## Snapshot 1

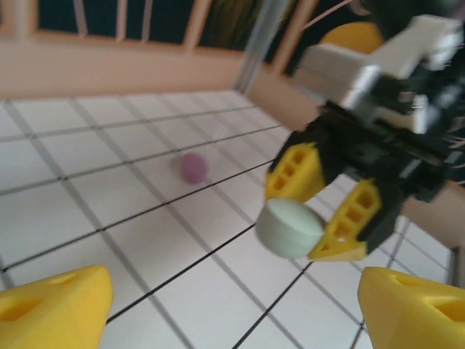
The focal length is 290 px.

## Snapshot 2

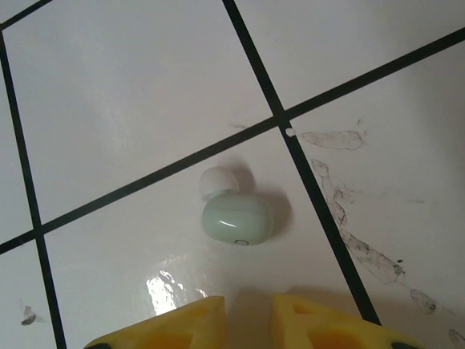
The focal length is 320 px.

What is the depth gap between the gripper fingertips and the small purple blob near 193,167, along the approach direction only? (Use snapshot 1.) ~36.2 cm
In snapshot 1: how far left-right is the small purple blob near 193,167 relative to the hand left: 6.5 cm
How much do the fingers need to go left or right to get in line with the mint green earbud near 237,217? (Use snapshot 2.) left: 0.4 cm
